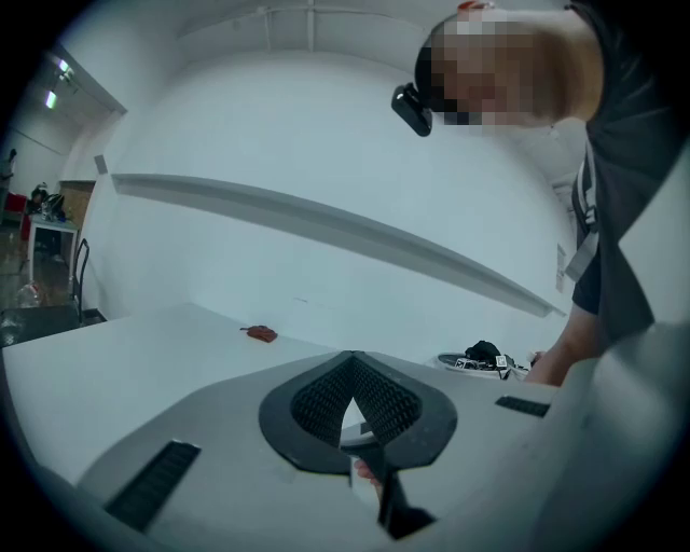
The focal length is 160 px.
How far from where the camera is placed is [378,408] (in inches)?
2.99

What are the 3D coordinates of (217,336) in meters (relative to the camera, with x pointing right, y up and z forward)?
(-0.562, -0.277, 0.579)

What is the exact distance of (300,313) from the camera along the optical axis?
744 millimetres

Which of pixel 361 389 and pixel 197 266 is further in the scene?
pixel 197 266

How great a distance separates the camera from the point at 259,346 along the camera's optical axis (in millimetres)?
634

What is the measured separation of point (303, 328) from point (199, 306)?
2.039ft

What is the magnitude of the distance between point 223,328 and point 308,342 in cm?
42.7

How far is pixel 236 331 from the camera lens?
0.68 meters

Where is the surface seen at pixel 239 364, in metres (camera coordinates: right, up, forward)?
(-0.387, -0.335, 0.490)

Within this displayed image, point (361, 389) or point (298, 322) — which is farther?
point (298, 322)

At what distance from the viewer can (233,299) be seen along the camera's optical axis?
2.412 feet

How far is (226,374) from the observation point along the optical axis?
0.42m

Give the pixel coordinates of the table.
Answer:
(98, 373)

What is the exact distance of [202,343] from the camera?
502 millimetres

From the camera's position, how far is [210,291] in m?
0.72

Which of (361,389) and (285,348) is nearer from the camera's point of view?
(361,389)

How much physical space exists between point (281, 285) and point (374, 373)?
0.71 metres

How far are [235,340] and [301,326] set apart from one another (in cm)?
31.2
